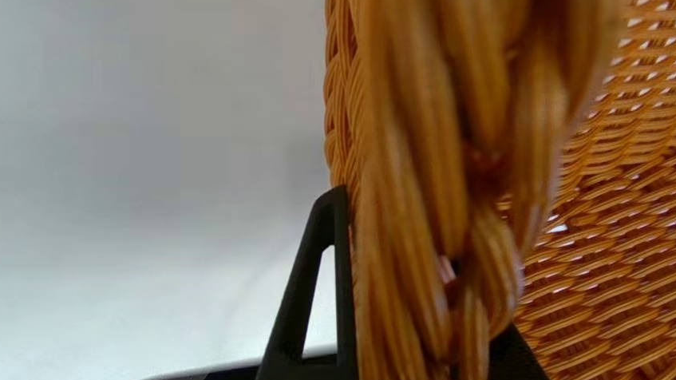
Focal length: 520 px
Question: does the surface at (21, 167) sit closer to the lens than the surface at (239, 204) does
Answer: Yes.

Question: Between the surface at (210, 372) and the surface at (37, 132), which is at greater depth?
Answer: surface at (210, 372)

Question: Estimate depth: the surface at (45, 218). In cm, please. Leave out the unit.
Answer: 21.1

